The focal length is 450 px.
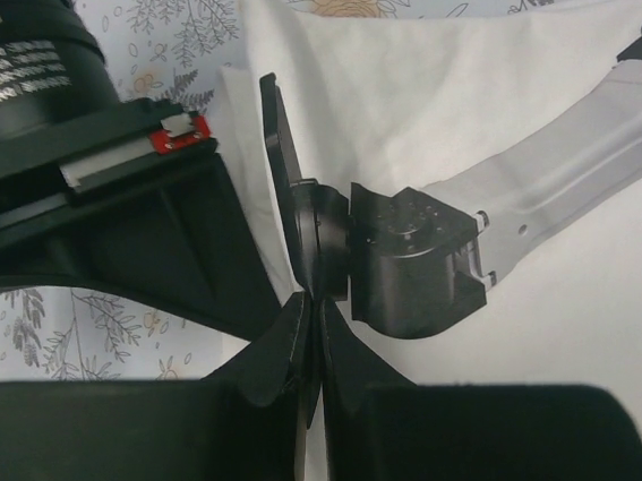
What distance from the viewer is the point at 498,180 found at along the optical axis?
180 mm

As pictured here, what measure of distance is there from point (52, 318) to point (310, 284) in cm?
19.4

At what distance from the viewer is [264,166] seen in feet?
0.72

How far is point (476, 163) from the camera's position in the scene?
0.19 meters

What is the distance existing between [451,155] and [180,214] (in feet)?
0.38

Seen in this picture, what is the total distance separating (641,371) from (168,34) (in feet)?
0.95

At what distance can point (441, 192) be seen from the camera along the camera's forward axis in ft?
0.61

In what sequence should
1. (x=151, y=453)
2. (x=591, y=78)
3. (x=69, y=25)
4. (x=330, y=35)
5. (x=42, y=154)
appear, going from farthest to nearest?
(x=330, y=35), (x=591, y=78), (x=69, y=25), (x=42, y=154), (x=151, y=453)

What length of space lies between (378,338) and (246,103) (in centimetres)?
13.3

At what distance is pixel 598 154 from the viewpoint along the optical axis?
0.17 m

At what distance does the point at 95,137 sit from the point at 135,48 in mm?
166

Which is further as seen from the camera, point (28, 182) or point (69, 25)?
point (69, 25)

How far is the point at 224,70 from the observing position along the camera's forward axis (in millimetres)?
236

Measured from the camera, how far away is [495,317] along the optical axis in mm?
173

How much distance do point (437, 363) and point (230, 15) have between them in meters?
0.22

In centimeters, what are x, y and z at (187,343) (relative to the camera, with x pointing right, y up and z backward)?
(-7.0, -5.4, -23.1)

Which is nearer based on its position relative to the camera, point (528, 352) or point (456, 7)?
point (528, 352)

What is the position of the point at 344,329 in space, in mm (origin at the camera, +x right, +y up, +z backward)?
(6, -22, -109)

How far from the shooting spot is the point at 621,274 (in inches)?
6.58

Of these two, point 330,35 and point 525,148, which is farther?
point 330,35

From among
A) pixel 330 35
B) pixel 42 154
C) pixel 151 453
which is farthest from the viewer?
pixel 330 35

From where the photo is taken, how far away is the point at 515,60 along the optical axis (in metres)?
0.19

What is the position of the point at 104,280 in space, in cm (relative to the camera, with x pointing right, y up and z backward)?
(-7.4, -1.4, -15.1)
